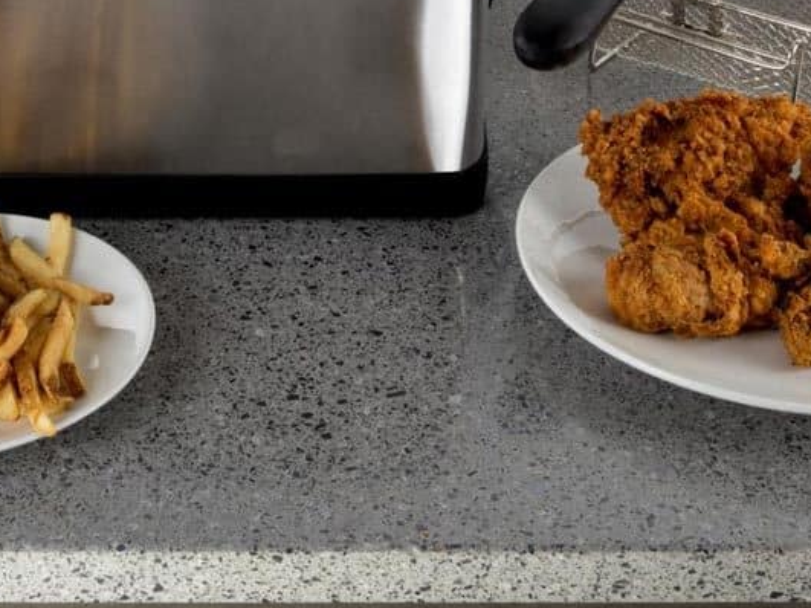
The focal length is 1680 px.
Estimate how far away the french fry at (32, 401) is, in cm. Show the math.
Endpoints: (17, 357), (45, 436)
Actual span ≈ 4.5 cm
Span in pixels = sqrt((45 - 17)^2 + (436 - 357)^2) = 84 px
Distance from the camera = focal length * actual span / span in pixels = 1680 * 4.5 / 84 = 90.0 cm
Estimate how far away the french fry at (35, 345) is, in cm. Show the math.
Endpoints: (44, 316), (29, 362)
Actual span ≈ 2.7 cm
Span in pixels = sqrt((44 - 29)^2 + (362 - 316)^2) = 48 px
Distance from the camera = focal length * actual span / span in pixels = 1680 * 2.7 / 48 = 94.5 cm
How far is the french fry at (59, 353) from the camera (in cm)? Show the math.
Endpoints: (73, 307), (43, 389)
Actual span ≈ 4.8 cm
Span in pixels = sqrt((73 - 43)^2 + (389 - 307)^2) = 87 px
Distance from the camera = focal length * actual span / span in pixels = 1680 * 4.8 / 87 = 92.7 cm
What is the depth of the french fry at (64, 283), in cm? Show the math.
Endpoints: (9, 242), (108, 305)
Actual span ≈ 6.8 cm
Span in pixels = sqrt((108 - 9)^2 + (305 - 242)^2) = 117 px
Distance from the camera = focal length * actual span / span in pixels = 1680 * 6.8 / 117 = 97.6 cm
